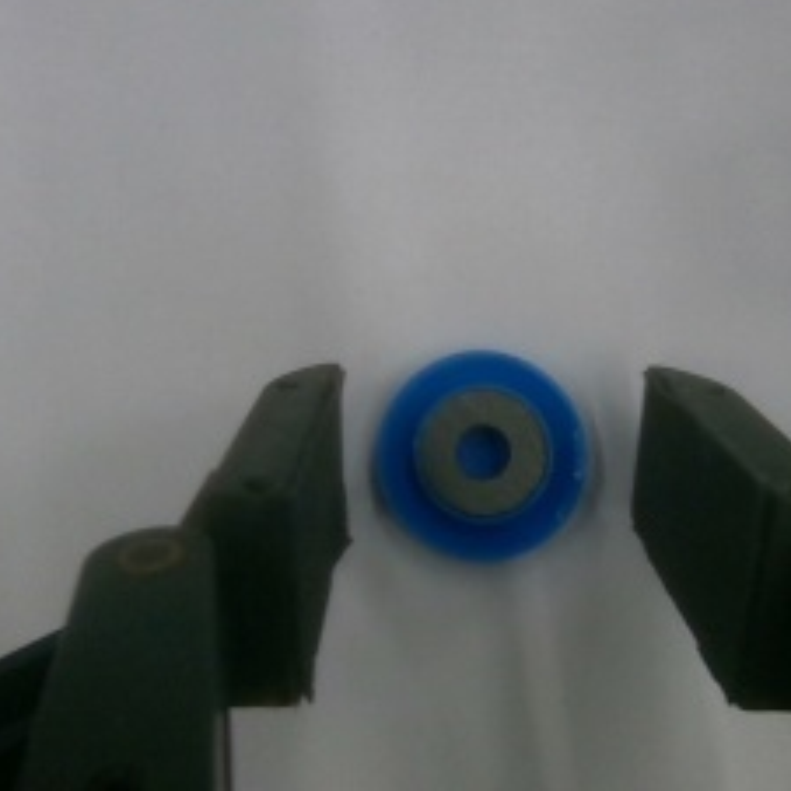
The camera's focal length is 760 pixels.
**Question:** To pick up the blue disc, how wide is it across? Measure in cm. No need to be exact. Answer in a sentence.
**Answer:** Measured across, the blue disc comes to 3 centimetres.

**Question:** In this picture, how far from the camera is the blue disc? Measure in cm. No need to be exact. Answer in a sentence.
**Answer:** The distance from the camera to the blue disc is 11 centimetres.

